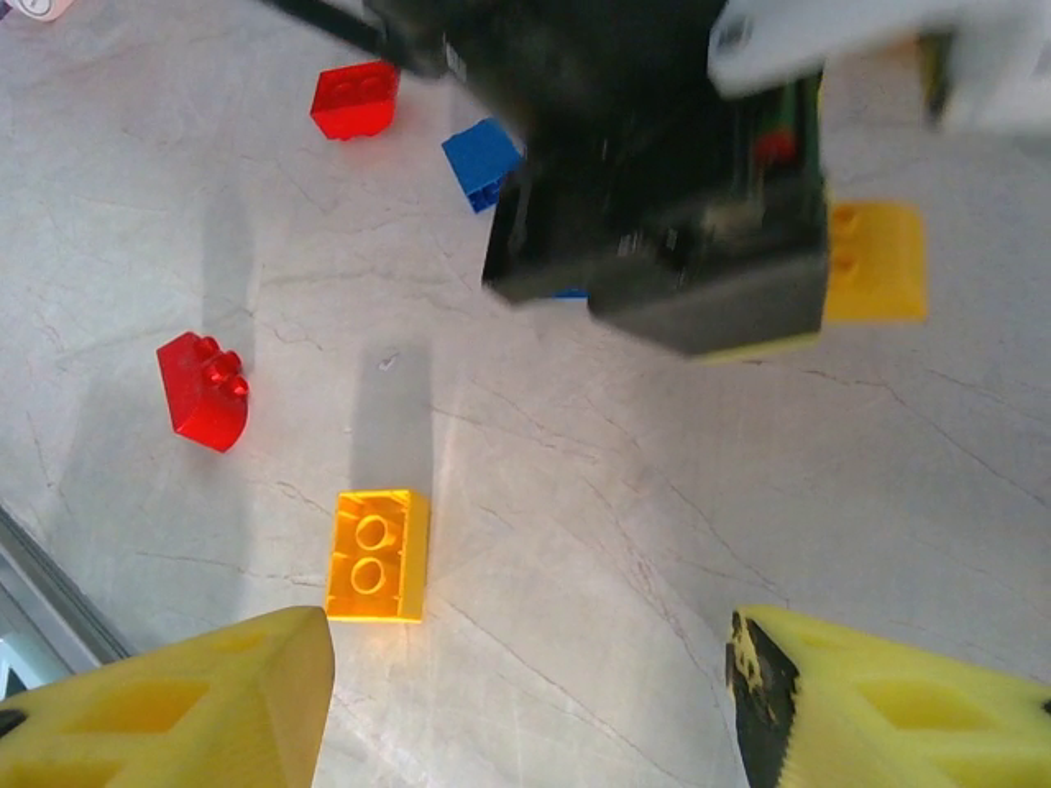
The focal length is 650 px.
**Question:** how wide would u say the yellow lego @ (x=378, y=570) is
Roughly is fine. Tell me briefly.
**Answer:** The yellow lego @ (x=378, y=570) measures 4 cm across.

